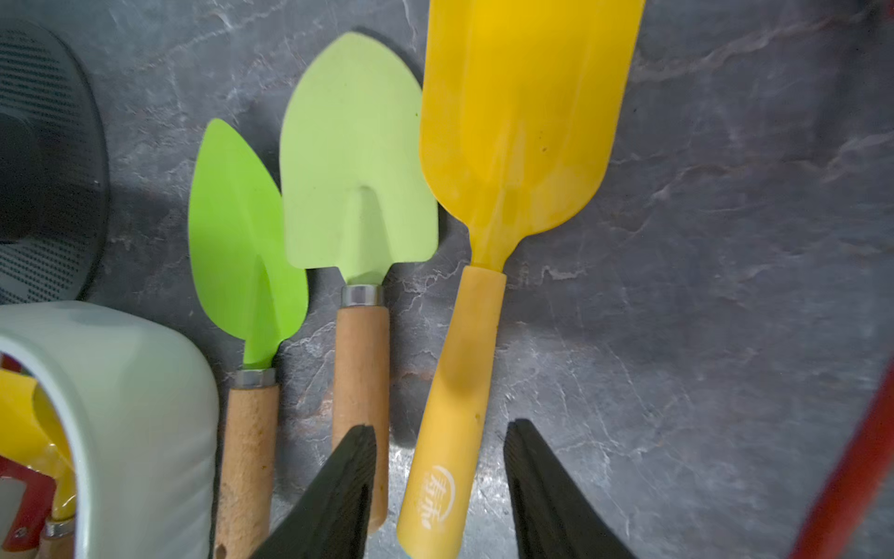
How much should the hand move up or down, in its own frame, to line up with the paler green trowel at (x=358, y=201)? up 50 mm
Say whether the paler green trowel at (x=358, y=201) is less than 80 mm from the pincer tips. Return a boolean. false
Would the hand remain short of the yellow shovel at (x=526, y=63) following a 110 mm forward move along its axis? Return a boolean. false
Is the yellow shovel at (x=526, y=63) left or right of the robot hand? right
